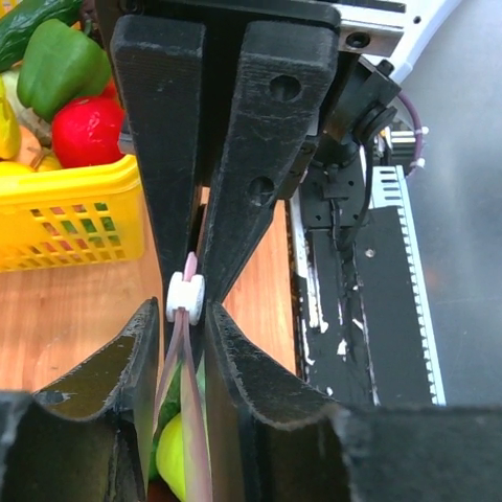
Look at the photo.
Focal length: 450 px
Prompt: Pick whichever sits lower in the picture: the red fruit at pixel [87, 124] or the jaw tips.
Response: In the picture, the jaw tips appear lower than the red fruit at pixel [87, 124].

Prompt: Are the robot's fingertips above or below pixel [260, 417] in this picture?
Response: In the picture, the robot's fingertips are above pixel [260, 417].

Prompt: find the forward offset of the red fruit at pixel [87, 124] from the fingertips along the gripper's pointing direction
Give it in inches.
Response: In the pointing direction, the distance still to close between the jaws and the red fruit at pixel [87, 124] is 10.1in.

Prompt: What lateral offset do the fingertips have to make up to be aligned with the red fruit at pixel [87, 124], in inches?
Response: In the left-right direction, the red fruit at pixel [87, 124] is displaced from the claw by 3.4in to the left.

